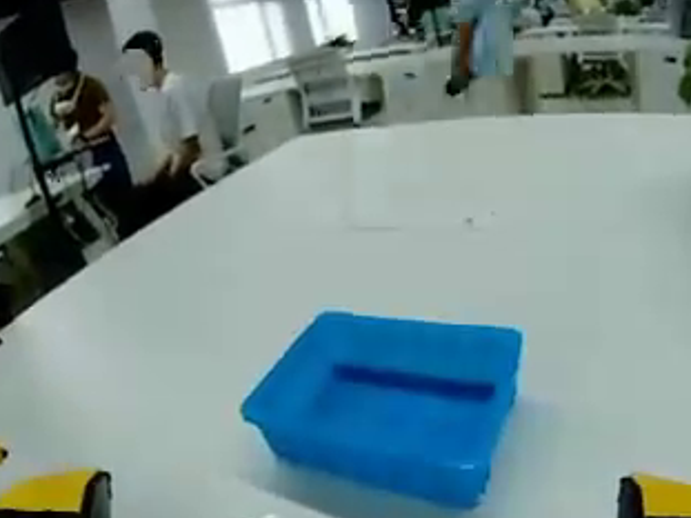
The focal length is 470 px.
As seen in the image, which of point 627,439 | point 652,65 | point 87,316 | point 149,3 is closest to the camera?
point 627,439

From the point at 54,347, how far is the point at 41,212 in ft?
5.679

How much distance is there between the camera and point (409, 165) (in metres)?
0.842

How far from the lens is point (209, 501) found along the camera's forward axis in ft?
0.979

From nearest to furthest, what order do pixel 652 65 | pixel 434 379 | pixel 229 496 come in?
pixel 229 496 → pixel 434 379 → pixel 652 65

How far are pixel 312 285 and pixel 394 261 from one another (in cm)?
10.0

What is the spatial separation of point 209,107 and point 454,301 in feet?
6.473

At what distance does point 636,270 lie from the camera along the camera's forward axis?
0.407 m

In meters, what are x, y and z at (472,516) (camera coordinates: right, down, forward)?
(0.075, 0.156, 0.246)

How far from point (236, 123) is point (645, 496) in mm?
2342

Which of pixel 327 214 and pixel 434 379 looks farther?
pixel 327 214

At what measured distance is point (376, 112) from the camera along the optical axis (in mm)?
2964

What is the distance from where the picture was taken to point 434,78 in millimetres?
2548

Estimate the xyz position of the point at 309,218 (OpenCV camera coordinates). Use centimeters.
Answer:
(-5.5, -6.2, 72.9)

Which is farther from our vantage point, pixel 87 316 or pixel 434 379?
pixel 87 316

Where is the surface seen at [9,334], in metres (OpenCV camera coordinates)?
(-0.558, 0.129, 0.630)

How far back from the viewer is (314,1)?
495.3 cm

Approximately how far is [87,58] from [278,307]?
4361 millimetres

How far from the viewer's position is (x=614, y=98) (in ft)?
11.884

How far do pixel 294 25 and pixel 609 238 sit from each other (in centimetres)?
531.3

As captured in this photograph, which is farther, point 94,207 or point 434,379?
point 94,207

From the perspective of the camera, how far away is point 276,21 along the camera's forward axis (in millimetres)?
4854

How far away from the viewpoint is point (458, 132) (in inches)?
38.18
